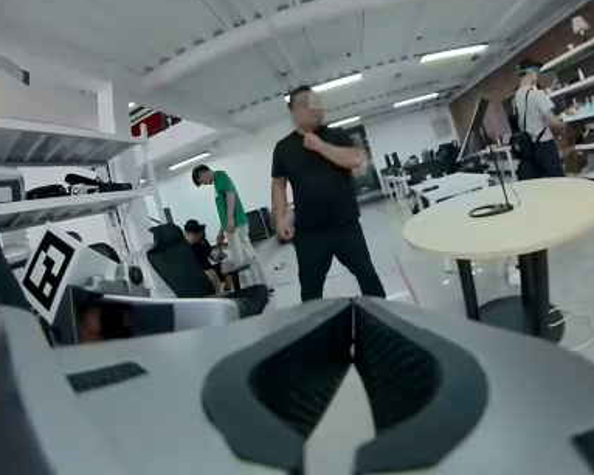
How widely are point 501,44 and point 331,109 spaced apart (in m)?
3.930

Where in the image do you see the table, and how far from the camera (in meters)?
[546, 211], 0.545 meters

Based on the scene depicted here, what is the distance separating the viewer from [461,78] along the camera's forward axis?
3.434 m

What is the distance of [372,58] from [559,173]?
3.239 meters

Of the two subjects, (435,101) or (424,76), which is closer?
(424,76)

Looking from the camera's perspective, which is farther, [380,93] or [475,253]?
[380,93]

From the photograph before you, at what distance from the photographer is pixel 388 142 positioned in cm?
455.4

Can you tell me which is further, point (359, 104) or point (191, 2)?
point (359, 104)

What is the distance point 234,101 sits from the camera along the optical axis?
3.676 m

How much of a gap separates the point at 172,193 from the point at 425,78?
6.239 meters

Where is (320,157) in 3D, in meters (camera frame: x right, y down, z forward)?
(0.120, -0.445, 1.258)

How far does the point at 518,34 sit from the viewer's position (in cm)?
192.9

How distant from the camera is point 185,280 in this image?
1.713m

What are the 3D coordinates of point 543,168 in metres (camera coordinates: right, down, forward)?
(2.124, -0.499, 1.255)

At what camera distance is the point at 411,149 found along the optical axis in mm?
4510

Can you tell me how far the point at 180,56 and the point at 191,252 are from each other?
2.035 meters

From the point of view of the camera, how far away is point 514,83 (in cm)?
262.7

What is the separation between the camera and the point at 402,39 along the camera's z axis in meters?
2.400
